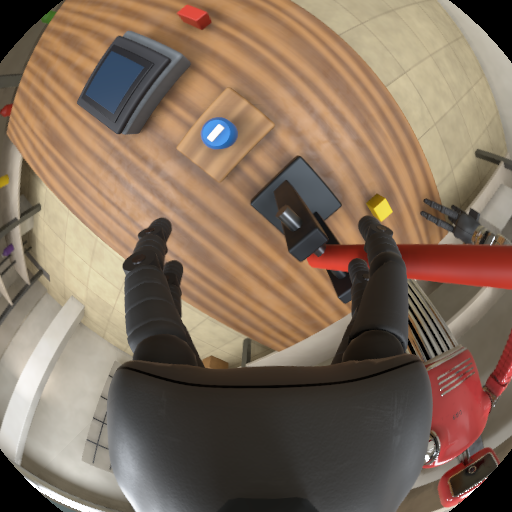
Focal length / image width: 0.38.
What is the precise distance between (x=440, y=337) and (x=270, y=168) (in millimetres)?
746

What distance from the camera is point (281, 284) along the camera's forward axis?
52.4 cm

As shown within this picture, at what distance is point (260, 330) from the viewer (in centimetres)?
64.5

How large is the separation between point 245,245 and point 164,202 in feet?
0.715

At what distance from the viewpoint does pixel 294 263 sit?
1.590 ft

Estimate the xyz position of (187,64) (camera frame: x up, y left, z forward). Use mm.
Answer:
(361, 129, 218)

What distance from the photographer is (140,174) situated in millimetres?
359

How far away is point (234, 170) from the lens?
362 mm

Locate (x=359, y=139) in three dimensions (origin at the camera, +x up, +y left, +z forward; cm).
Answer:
(24.2, -21.5, 31.1)

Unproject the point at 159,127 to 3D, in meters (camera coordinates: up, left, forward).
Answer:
(0.267, 0.200, 0.304)

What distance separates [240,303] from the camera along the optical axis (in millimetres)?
569

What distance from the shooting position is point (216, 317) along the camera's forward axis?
611 mm

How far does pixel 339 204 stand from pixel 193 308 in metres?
1.735

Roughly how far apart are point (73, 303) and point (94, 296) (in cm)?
57.2

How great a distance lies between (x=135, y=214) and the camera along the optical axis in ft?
1.355

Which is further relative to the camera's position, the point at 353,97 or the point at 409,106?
the point at 409,106

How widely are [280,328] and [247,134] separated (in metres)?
0.588

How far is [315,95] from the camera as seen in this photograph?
26.9 cm

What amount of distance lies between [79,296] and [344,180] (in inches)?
123.18

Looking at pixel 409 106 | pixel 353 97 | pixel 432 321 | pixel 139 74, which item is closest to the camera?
pixel 139 74

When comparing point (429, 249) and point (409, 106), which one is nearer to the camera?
point (429, 249)

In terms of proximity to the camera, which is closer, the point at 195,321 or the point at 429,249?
the point at 429,249

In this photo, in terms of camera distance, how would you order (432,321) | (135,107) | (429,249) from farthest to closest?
(432,321) → (135,107) → (429,249)
